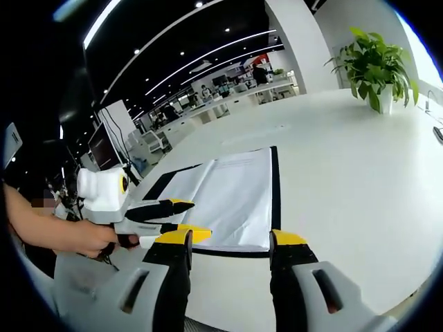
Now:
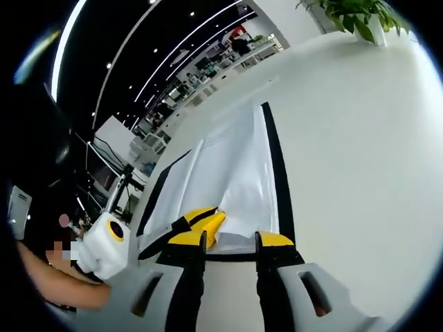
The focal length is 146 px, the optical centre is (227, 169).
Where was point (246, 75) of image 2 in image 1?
[259, 110]
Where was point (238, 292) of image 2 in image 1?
[234, 281]
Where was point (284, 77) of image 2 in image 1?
[294, 126]
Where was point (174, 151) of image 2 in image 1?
[179, 160]
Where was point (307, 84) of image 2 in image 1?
[311, 140]
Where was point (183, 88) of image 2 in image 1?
[193, 98]
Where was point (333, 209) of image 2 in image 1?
[307, 233]
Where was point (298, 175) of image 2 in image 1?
[288, 209]
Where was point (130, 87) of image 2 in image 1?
[146, 79]
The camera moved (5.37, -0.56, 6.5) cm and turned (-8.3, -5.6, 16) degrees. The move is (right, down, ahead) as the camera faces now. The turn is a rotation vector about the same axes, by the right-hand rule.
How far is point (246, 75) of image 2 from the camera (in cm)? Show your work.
In image 1: (259, 110)
Lens distortion: too large to triangulate
Depth ≈ 71.8 cm
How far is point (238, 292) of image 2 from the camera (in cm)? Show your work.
In image 1: (234, 281)
Lens distortion: too large to triangulate
Depth ≈ 10.9 cm
